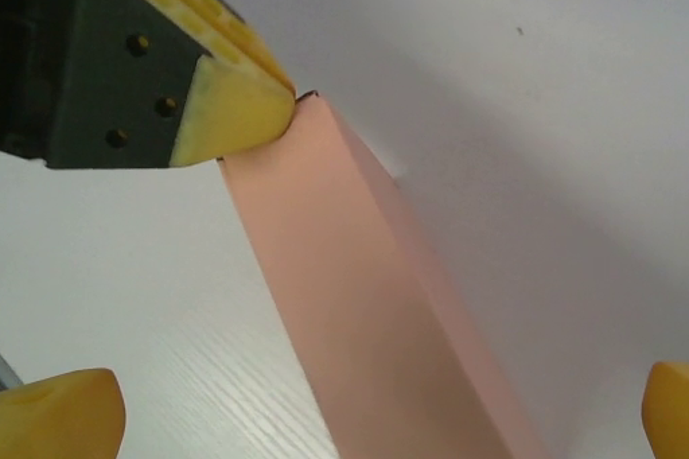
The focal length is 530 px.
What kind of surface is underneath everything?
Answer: A plain white surface with faint grain lines.
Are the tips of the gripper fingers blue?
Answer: No, they're yellow.
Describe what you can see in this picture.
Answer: A long pink block-like object with flat sides stretches from the upper middle down to the bottom edge. A dark gripper part with a yellow tip is over its top end, and two more yellow tips show at the lower left and right. A soft shadow falls to the right of the object.
Along the approach direction, how far is the box at pixel (373, 314) past the fingertips?
Answer: 0.047 m along the approach axis.
